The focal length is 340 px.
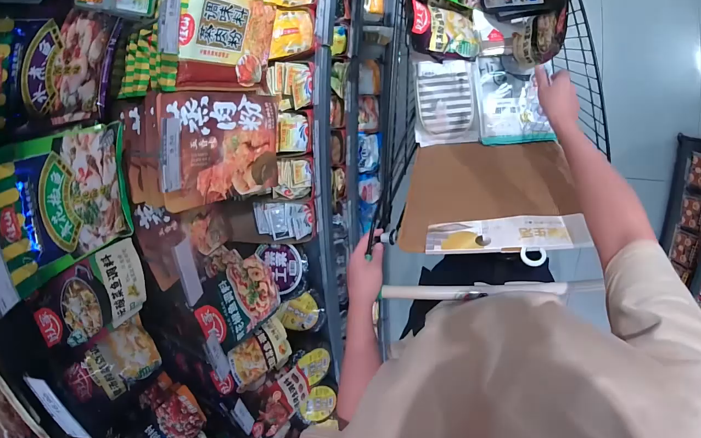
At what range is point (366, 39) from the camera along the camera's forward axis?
1144 millimetres

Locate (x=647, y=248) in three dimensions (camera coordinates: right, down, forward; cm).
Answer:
(31.4, 4.5, 26.0)

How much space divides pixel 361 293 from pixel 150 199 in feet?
1.33

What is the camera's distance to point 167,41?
0.36 m

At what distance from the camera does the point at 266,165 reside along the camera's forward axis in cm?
64.1

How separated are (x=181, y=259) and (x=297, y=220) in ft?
1.57

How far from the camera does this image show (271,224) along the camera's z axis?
3.077 ft

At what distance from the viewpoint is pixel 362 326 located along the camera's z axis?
56.4 cm

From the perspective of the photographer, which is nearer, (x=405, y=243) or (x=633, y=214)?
(x=633, y=214)

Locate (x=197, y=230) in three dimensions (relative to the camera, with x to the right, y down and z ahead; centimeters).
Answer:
(-33.8, 3.3, 69.1)

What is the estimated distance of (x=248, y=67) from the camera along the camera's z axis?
22.03 inches

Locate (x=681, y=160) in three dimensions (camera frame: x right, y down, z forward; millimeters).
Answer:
(1441, -211, 930)

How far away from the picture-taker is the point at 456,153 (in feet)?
2.70

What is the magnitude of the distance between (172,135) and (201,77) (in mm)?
127

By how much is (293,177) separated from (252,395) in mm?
586

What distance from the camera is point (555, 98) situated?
0.46 meters

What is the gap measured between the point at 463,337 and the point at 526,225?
0.850 feet

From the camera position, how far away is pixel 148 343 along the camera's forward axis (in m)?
0.58

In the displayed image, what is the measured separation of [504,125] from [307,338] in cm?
86.2
